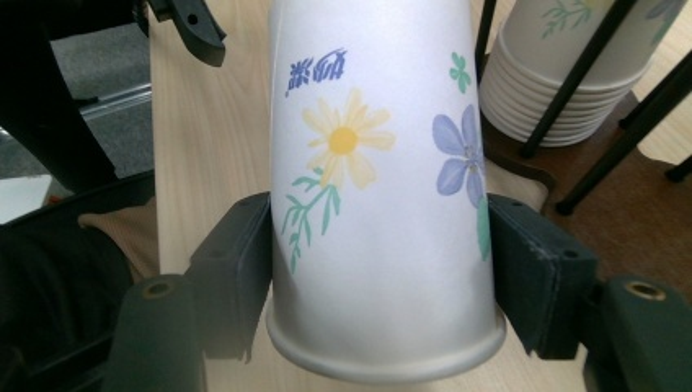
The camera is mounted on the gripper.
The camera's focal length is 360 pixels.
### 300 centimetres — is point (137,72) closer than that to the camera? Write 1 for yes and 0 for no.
1

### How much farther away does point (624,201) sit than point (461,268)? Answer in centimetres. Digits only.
11.8

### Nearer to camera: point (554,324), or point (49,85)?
point (554,324)

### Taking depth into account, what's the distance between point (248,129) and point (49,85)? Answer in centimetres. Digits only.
25.2

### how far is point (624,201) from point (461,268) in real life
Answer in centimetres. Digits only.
17.2

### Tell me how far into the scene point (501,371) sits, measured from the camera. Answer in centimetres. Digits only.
15.8

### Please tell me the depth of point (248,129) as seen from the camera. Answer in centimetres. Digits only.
24.0

